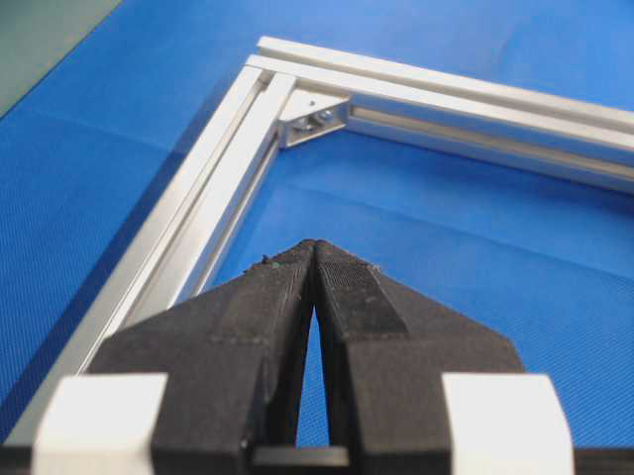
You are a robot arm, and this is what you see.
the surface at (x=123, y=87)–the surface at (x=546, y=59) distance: 261mm.
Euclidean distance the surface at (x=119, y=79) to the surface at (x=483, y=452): 351mm.
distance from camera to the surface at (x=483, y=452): 62mm.
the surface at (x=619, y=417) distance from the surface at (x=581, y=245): 86mm.
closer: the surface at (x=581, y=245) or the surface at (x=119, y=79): The surface at (x=581, y=245).
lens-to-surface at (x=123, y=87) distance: 365mm.
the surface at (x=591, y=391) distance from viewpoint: 248mm.
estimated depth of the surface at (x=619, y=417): 242mm.
